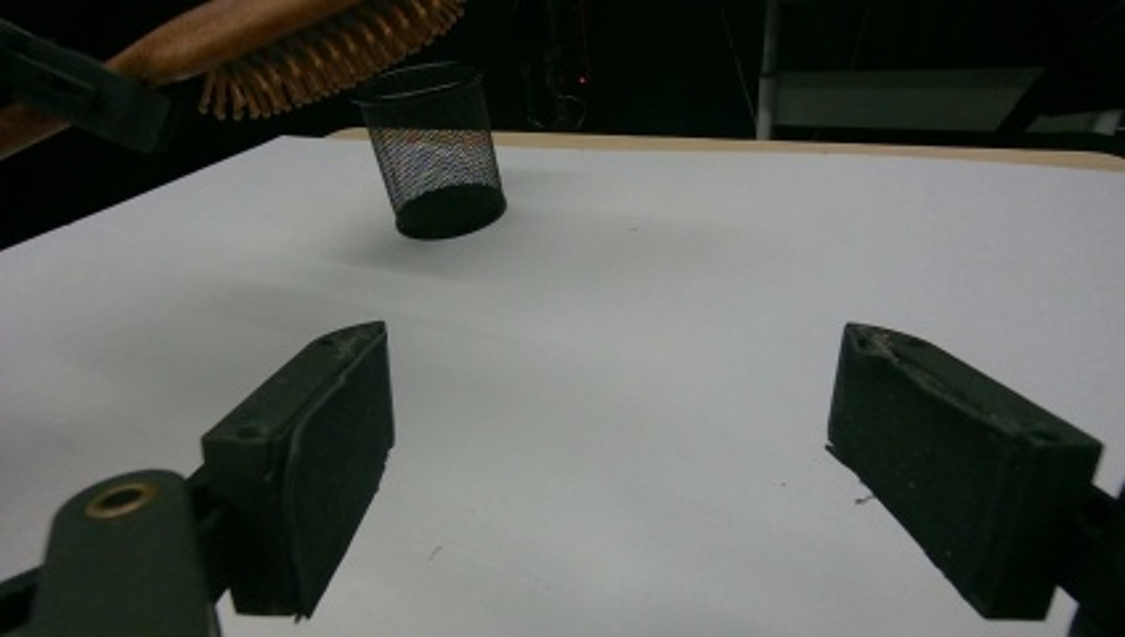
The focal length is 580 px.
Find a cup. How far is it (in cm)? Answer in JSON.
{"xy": [436, 152], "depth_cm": 36.7}
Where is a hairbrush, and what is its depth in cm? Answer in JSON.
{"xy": [311, 46], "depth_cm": 21.0}
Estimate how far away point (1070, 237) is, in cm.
30.3
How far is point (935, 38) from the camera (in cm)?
168.9
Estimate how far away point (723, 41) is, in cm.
180.4
